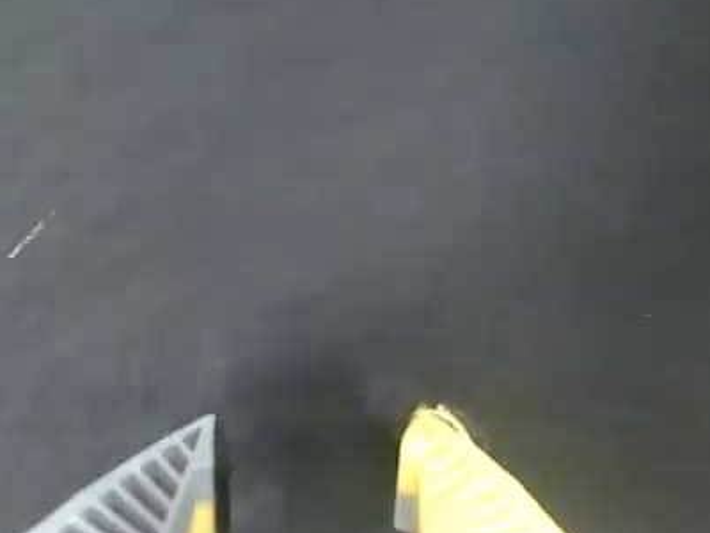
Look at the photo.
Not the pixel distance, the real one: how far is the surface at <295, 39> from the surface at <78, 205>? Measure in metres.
0.04

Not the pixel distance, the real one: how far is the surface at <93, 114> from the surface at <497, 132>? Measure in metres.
0.06

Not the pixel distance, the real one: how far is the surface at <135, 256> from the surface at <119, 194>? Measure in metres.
0.01

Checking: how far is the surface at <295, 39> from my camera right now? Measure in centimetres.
12

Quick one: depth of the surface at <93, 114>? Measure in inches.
5

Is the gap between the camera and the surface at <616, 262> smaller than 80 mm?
no

